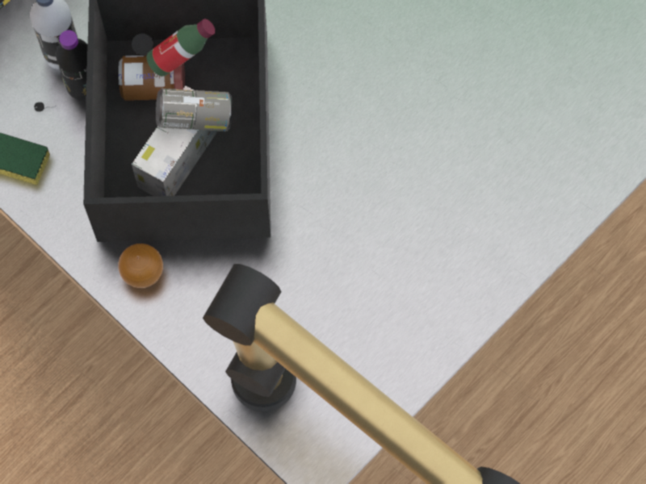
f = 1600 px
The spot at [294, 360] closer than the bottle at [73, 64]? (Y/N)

Y

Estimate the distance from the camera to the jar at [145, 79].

2.78 m

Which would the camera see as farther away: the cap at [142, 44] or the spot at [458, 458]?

the cap at [142, 44]

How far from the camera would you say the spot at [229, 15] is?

2.81 m

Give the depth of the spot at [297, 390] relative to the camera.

2.65 m

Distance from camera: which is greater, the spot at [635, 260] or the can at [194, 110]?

the spot at [635, 260]

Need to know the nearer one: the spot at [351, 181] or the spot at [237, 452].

the spot at [351, 181]

